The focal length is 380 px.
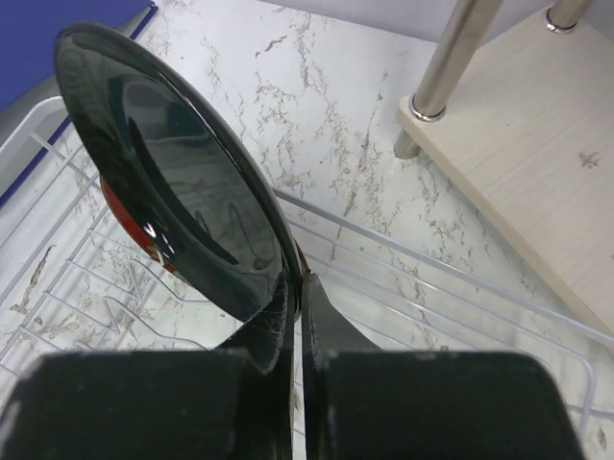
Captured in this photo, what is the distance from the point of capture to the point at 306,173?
0.357 metres

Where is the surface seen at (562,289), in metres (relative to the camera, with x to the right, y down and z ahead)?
(0.181, 0.042, 0.264)

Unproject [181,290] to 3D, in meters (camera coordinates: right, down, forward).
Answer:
(-0.108, 0.052, 0.320)

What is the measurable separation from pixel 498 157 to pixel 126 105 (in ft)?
0.856

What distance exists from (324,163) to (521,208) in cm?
17.2

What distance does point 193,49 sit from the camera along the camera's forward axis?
406 mm

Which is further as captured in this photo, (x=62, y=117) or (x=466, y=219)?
(x=62, y=117)

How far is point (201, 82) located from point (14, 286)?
10.21 inches

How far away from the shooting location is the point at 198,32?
0.414 metres

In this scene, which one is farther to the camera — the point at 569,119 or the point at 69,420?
the point at 569,119

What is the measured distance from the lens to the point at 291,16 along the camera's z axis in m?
0.422

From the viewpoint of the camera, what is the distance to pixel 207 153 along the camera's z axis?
0.162 metres

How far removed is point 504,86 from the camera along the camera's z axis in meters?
0.312

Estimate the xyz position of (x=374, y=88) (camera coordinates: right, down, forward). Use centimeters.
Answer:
(7.0, -14.7, 39.0)

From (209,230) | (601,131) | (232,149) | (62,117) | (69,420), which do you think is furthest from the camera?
(62,117)

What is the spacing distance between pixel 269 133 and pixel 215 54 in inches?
4.65

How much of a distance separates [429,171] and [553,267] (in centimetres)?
13.9

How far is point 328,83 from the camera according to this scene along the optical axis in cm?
39.2

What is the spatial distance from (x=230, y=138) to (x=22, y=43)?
36.9 centimetres

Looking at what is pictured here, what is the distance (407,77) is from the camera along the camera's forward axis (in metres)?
0.395

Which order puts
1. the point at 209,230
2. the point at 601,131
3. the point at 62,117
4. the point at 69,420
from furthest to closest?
1. the point at 62,117
2. the point at 601,131
3. the point at 209,230
4. the point at 69,420

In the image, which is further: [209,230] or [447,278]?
[447,278]

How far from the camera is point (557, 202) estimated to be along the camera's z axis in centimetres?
27.9
